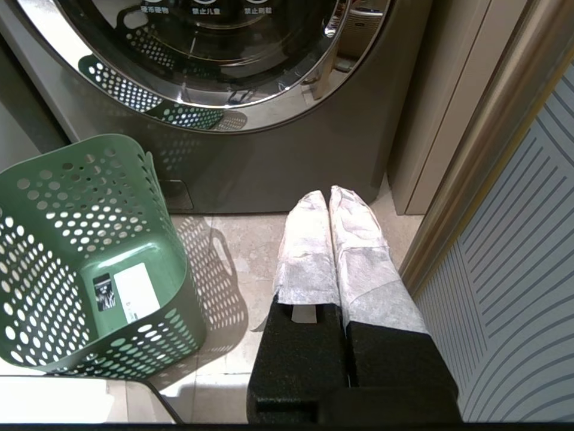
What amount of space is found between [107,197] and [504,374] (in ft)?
2.49

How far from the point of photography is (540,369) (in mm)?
296

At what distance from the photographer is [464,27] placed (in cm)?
56.6

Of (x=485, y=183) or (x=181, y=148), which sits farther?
(x=181, y=148)

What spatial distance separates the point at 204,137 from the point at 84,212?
30.4 cm

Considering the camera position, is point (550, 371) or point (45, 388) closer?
point (550, 371)

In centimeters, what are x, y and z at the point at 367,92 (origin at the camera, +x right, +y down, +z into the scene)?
(14.1, -21.5, 67.2)

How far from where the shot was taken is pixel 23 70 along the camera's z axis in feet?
2.27

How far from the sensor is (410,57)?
0.63 m

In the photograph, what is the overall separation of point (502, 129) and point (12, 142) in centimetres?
87.0

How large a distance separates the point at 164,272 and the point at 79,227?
0.20m

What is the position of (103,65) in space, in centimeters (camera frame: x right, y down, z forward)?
(-28.9, -23.6, 61.1)

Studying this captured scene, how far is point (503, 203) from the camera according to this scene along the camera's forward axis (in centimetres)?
34.5

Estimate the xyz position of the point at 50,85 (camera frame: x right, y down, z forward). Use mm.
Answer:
(-408, -224, 671)

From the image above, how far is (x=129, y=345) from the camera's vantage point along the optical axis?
1.841ft

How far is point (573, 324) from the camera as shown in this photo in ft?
0.86

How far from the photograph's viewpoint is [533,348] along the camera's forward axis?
0.998ft

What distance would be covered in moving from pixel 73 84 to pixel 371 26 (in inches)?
19.67

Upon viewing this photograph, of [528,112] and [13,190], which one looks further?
[13,190]

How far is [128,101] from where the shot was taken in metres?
0.67

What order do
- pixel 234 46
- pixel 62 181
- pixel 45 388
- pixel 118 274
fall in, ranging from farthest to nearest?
pixel 118 274, pixel 62 181, pixel 234 46, pixel 45 388

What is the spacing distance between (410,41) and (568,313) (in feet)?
1.59

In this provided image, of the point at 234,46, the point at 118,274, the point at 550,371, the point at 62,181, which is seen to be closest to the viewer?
the point at 550,371
